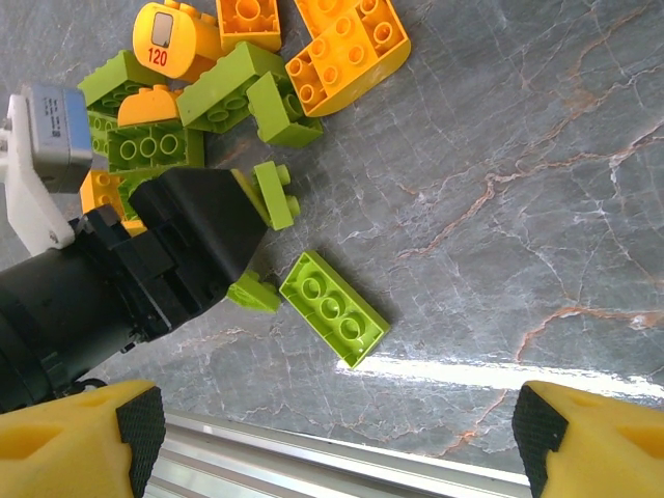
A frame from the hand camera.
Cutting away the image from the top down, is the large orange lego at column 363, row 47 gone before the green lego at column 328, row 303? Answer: yes
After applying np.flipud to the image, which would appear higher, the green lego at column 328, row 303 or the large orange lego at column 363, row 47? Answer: the green lego
